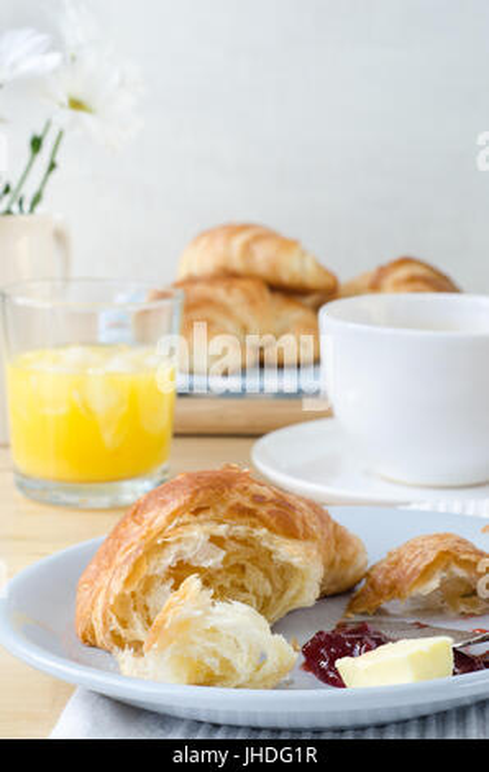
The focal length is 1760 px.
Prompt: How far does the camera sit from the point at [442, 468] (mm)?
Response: 840 mm

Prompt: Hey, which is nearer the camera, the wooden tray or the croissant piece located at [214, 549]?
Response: The croissant piece

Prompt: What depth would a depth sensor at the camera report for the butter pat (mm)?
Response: 585 mm

